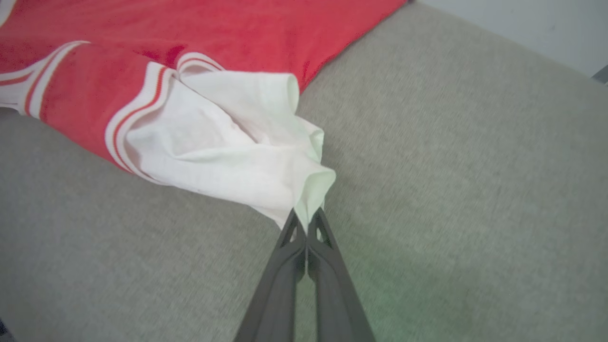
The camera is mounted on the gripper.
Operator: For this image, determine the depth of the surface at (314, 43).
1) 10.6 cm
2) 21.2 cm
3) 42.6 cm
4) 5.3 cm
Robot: 2) 21.2 cm
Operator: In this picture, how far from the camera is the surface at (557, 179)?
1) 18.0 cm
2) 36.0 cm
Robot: 1) 18.0 cm
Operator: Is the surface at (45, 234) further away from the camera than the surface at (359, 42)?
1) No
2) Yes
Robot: 1) No
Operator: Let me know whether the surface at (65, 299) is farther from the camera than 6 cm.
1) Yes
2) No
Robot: 1) Yes
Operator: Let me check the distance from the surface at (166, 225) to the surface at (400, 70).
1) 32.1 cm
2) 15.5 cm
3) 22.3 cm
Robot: 3) 22.3 cm
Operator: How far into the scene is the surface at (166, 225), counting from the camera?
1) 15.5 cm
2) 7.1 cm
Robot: 1) 15.5 cm
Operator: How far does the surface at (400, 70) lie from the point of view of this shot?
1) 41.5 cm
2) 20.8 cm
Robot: 2) 20.8 cm
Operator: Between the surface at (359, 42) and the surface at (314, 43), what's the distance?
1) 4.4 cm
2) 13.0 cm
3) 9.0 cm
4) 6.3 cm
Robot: 1) 4.4 cm
